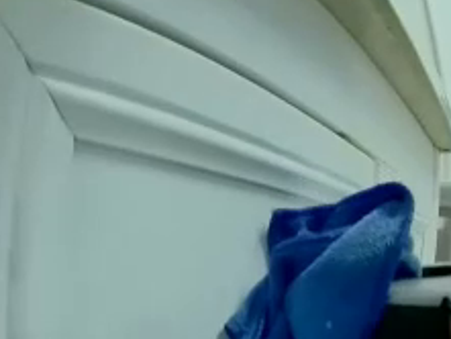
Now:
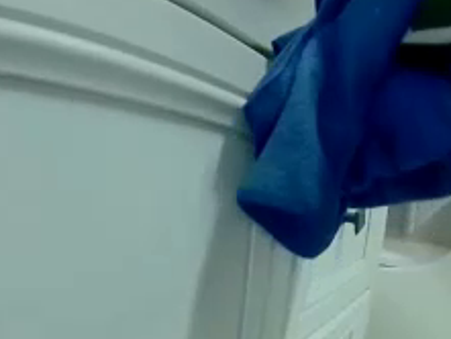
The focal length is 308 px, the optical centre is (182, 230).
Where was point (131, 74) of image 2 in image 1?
[271, 168]
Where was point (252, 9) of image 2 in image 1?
[343, 104]
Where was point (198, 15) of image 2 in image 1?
[310, 114]
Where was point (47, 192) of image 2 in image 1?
[212, 265]
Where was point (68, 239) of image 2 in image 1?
[221, 304]
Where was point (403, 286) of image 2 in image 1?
out of view
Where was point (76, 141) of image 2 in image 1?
[233, 224]
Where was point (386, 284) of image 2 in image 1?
hidden
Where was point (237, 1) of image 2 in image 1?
[334, 98]
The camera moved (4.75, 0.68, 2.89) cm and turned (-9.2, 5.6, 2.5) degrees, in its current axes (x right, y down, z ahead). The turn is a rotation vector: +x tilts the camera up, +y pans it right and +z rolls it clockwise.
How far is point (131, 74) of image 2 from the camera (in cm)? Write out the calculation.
Match in image 1: (271, 168)
Lens distortion: too large to triangulate
Depth ≈ 11.4 cm
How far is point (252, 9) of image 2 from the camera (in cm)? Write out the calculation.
Match in image 1: (343, 104)
Lens distortion: too large to triangulate
Depth ≈ 15.6 cm
